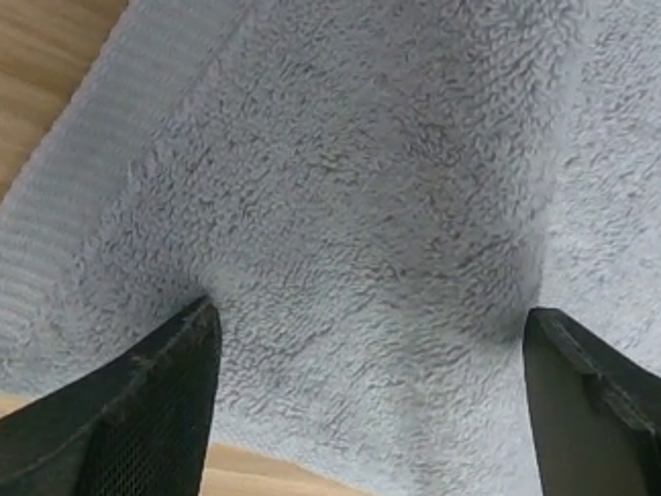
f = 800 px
> the depth at the spot at pixel [484, 194]?
15.6 centimeters
> Looking at this photo, what's the depth of the spot at pixel [464, 484]?
20.6 centimeters
> What depth would a depth sensor at the camera report for the spot at pixel [372, 325]?
16.8 centimeters
> Which has the lower depth value, the spot at pixel [611, 11] or the spot at pixel [37, 86]?
The spot at pixel [37, 86]
